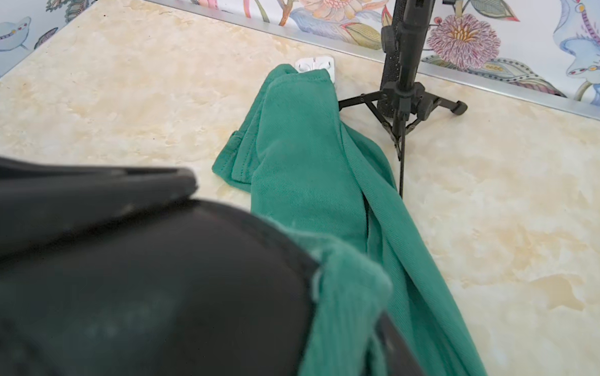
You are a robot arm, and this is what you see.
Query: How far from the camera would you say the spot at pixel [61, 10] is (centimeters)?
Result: About 66.9 cm
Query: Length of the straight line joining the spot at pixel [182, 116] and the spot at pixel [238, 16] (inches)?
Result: About 9.0 in
